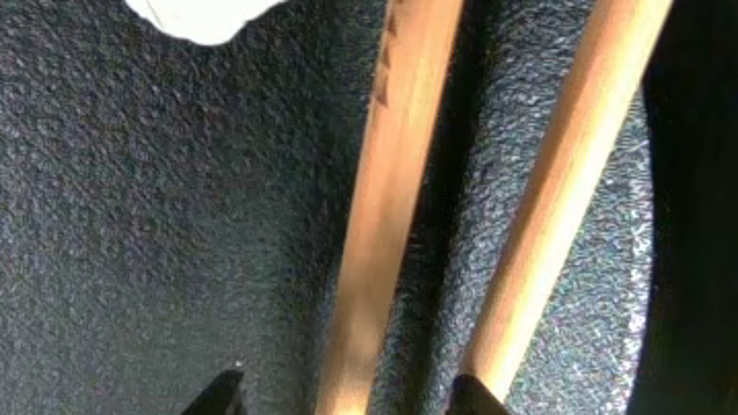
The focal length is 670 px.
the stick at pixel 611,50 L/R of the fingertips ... right
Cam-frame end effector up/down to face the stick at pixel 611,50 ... up
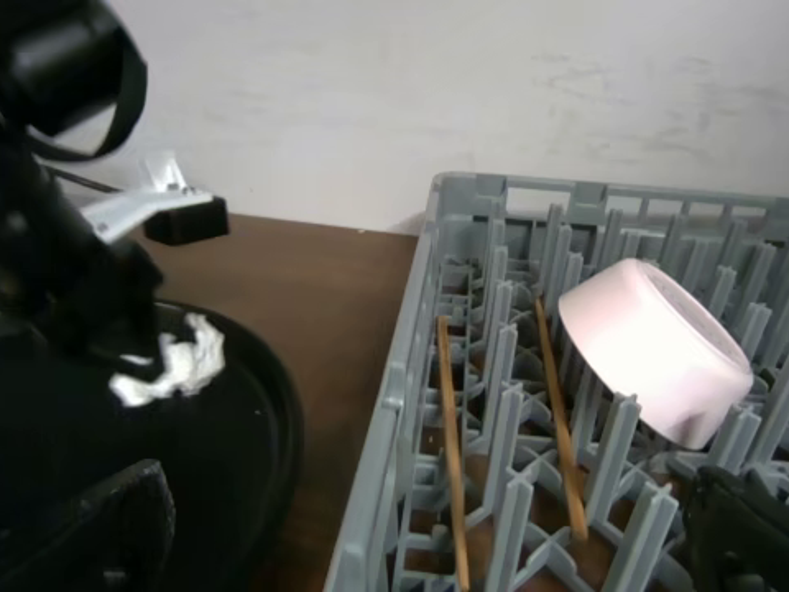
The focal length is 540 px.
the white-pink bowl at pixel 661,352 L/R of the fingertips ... right
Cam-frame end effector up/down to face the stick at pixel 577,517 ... down
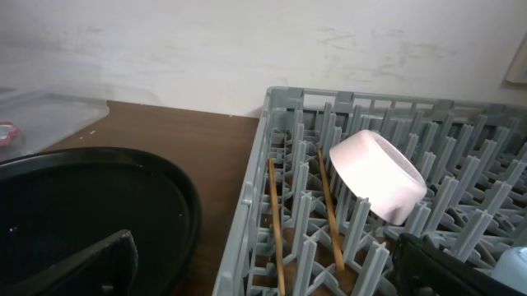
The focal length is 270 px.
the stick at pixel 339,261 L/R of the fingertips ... right
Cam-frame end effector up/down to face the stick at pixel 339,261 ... down
